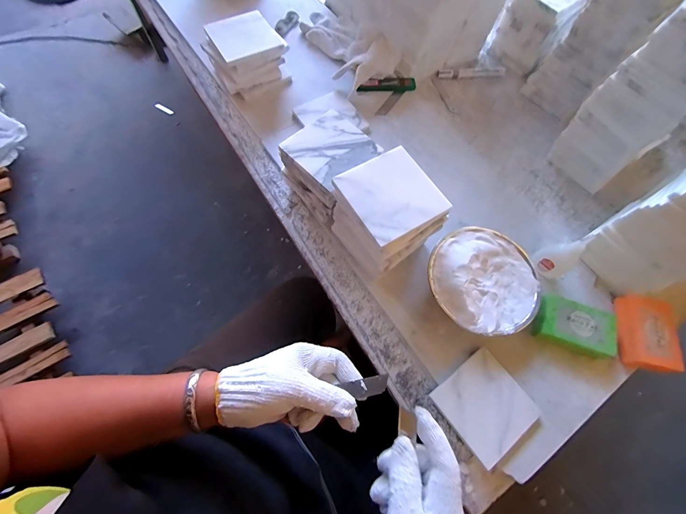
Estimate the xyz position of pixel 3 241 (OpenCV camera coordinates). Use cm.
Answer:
(-133.2, -6.0, 124.6)

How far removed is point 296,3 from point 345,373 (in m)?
0.81

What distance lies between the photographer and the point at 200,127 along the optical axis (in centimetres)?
164.7

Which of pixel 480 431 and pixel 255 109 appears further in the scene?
pixel 255 109

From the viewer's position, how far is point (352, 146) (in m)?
0.42

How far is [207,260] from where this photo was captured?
1.37m

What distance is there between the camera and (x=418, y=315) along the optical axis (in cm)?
44.2

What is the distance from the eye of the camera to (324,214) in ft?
1.54

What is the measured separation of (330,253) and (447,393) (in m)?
0.25

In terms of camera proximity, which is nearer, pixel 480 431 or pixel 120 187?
pixel 480 431

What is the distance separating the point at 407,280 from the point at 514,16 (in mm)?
577

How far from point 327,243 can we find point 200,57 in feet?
1.59

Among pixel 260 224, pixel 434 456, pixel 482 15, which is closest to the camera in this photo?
pixel 434 456

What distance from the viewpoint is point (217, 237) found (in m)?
1.40

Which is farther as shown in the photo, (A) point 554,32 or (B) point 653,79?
(A) point 554,32

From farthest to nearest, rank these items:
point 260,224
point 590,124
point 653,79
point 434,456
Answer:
1. point 260,224
2. point 590,124
3. point 653,79
4. point 434,456

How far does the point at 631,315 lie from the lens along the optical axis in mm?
449

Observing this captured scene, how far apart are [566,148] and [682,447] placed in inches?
53.13

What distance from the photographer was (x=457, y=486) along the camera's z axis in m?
0.27

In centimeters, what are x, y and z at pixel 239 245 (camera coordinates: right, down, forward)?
(-45.7, -5.0, 139.7)

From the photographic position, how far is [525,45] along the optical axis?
63.4cm

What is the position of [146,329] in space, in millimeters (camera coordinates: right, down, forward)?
(-767, 283, 1238)

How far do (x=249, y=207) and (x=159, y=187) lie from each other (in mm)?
509
